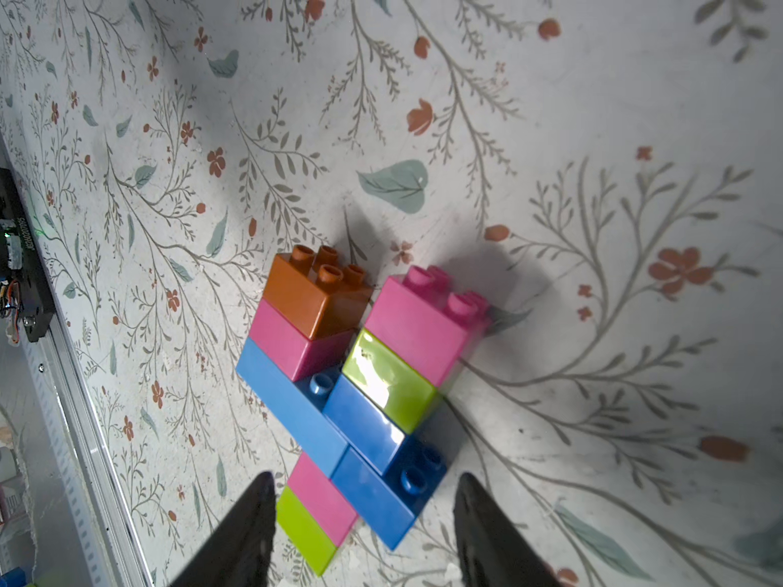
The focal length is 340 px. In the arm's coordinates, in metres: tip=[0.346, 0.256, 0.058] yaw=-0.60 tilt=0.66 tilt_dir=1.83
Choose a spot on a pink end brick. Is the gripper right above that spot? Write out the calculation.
Pink end brick: at (430, 323)
Spot straight below the gripper: (404, 455)
Gap right in the image ≈ 0.009 m
Gap up in the image ≈ 0.042 m
Image right, in the arm's axes = (cos(yaw), sin(yaw)) = (cos(-0.60), sin(-0.60)) = (0.825, -0.565)
Image up, in the arm's axes = (-sin(yaw), cos(yaw)) = (0.565, 0.825)
Move = gap right × image right + gap up × image up = 0.009 × (0.825, -0.565) + 0.042 × (0.565, 0.825) = (0.031, 0.030) m
New position = tip + move = (0.346, 0.256) + (0.031, 0.030) = (0.377, 0.286) m
Length of the move = √(0.031² + 0.030²) = 0.043 m
Lined up (within 0.02 m)? 0.043 ≥ 0.02, so no
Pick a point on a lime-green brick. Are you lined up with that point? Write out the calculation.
Lime-green brick: at (387, 380)
Spot straight below the gripper: (404, 455)
Gap right in the image ≈ -0.007 m
Gap up in the image ≈ 0.022 m
Image right, in the arm's axes = (cos(yaw), sin(yaw)) = (cos(-0.60), sin(-0.60)) = (0.825, -0.565)
Image up, in the arm's axes = (-sin(yaw), cos(yaw)) = (0.565, 0.825)
Move = gap right × image right + gap up × image up = -0.007 × (0.825, -0.565) + 0.022 × (0.565, 0.825) = (0.007, 0.022) m
New position = tip + move = (0.346, 0.256) + (0.007, 0.022) = (0.353, 0.278) m
Length of the move = √(0.007² + 0.022²) = 0.023 m
Lined up (within 0.02 m)? 0.023 ≥ 0.02, so no
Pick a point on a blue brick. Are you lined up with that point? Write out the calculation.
Blue brick: at (296, 406)
Spot straight below the gripper: (404, 455)
Gap right in the image ≈ -0.048 m
Gap up in the image ≈ 0.007 m
Image right, in the arm's axes = (cos(yaw), sin(yaw)) = (cos(-0.60), sin(-0.60)) = (0.825, -0.565)
Image up, in the arm's axes = (-sin(yaw), cos(yaw)) = (0.565, 0.825)
Move = gap right × image right + gap up × image up = -0.048 × (0.825, -0.565) + 0.007 × (0.565, 0.825) = (-0.036, 0.033) m
New position = tip + move = (0.346, 0.256) + (-0.036, 0.033) = (0.310, 0.289) m
Length of the move = √((-0.036)² + 0.033²) = 0.049 m
Lined up (within 0.02 m)? 0.049 ≥ 0.02, so no
